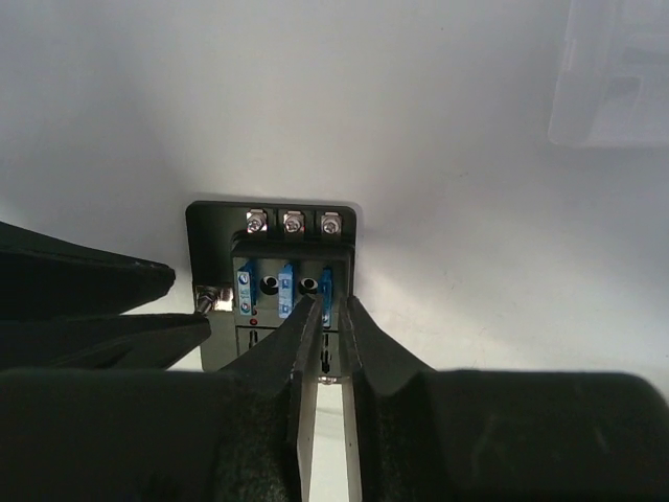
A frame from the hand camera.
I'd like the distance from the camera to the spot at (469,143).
about 0.158 metres
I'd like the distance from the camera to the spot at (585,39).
about 0.142 metres
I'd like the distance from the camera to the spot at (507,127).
about 0.155 metres
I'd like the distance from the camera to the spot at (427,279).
about 0.180 metres
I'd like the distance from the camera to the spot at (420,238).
about 0.173 metres
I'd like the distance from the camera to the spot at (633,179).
about 0.159 metres
